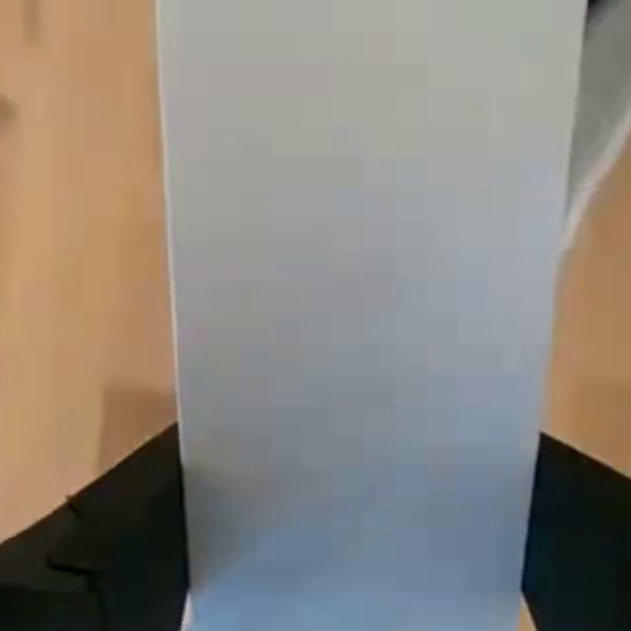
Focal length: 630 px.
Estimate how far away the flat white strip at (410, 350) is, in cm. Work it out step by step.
Actual span ≈ 5.1 cm
Opposite edges: (178, 350), (548, 350)
Span in pixels = 548 - 178 = 370 px
Distance = focal length × actual span / span in pixels = 630 × 5.1 / 370 = 8.7 cm
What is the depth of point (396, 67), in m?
0.080
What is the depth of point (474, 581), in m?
0.092
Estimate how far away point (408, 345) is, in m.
0.087
